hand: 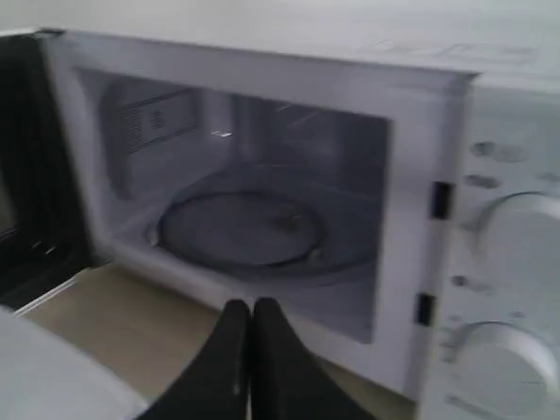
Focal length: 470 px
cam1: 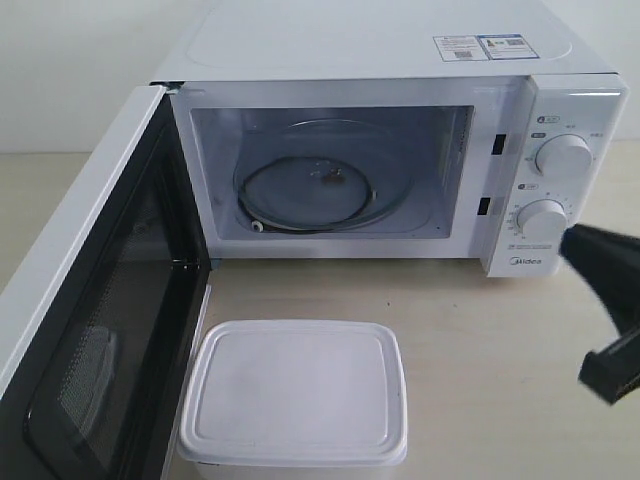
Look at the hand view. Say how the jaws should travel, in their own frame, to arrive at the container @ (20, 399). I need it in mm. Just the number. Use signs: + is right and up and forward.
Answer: [-143, -140, 132]
